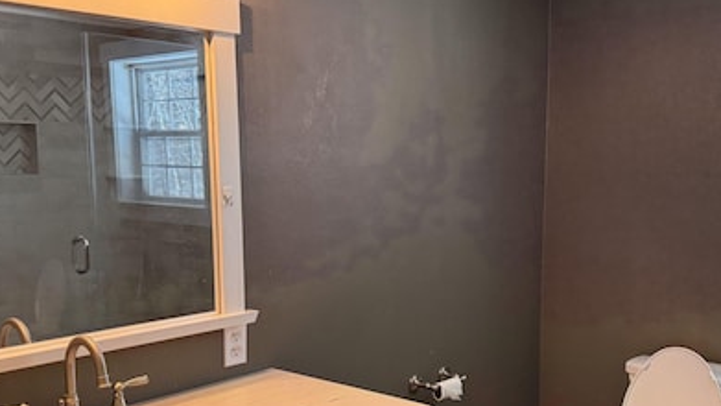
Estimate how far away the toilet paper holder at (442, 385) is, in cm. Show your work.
Endpoints: (408, 384), (465, 384)
True size ~ 18.7 cm
Size in pixels = 465 - 408 = 57 px
Focal length ~ 840 px
Distance = focal length * true size / size in pixels = 840 * 18.7 / 57 = 275.6 cm
